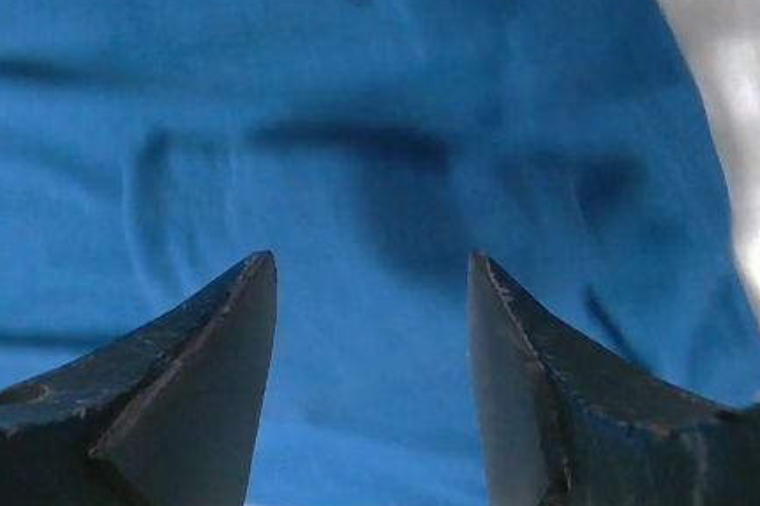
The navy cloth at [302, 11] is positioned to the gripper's left.
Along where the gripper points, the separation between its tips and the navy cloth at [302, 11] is 7.6 cm.
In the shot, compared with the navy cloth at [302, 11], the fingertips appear lower.
